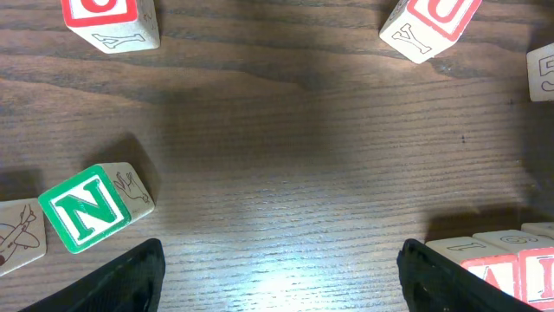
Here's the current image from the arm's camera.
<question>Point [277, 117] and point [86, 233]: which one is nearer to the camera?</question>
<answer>Point [86, 233] is closer to the camera.</answer>
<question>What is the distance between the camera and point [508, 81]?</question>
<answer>The depth is 16.8 centimeters.</answer>
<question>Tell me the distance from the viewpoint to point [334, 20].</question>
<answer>About 15.9 centimeters from the camera.</answer>
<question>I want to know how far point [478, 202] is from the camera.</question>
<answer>Somewhere near 16.7 centimeters.</answer>
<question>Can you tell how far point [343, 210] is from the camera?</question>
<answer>Maybe 15.9 centimeters.</answer>
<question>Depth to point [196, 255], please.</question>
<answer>Roughly 15.2 centimeters from the viewpoint.</answer>
